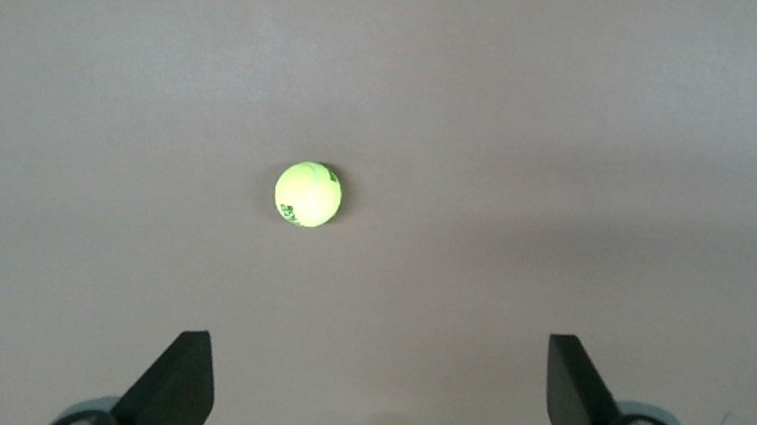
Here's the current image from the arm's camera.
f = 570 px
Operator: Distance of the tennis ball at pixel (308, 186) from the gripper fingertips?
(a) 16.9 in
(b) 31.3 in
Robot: a
